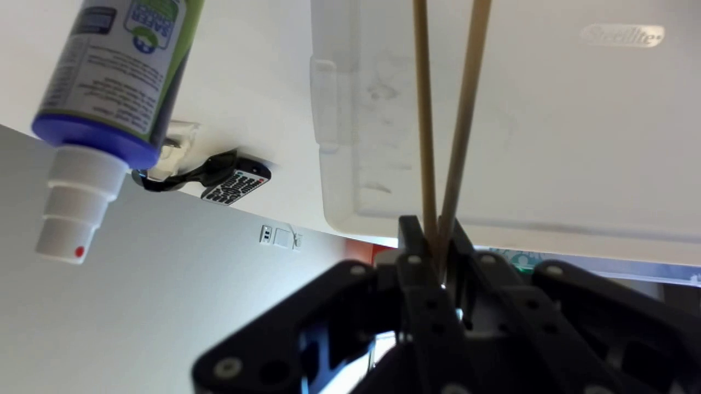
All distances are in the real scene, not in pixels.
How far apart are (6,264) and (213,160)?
1.58 metres

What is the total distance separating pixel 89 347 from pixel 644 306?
2205 millimetres

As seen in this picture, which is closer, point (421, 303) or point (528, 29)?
point (421, 303)

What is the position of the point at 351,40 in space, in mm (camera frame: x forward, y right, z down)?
(231, -1, -91)

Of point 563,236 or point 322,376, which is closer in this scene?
point 322,376

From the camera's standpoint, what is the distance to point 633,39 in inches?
8.57

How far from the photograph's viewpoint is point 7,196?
156.9 centimetres

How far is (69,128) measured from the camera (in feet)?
0.54

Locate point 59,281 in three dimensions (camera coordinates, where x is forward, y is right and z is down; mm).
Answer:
(1715, -1255, 356)

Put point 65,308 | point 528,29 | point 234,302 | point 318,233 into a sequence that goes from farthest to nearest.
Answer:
point 318,233 → point 234,302 → point 65,308 → point 528,29

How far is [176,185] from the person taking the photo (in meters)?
0.62

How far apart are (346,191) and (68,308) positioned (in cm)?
196.0

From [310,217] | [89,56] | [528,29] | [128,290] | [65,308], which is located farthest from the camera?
[128,290]

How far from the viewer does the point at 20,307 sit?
160.1cm

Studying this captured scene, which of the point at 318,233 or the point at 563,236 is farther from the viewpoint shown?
the point at 318,233

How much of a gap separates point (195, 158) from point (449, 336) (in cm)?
54.4

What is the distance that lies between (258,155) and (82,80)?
36.6 cm

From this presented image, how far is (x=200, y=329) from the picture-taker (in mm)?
2270

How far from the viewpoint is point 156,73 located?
186mm

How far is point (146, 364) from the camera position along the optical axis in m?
2.01

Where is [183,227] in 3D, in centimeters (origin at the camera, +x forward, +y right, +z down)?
(220.1, -93.0, 15.9)

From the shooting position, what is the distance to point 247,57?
32.9cm

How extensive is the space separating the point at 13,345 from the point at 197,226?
3.047 feet
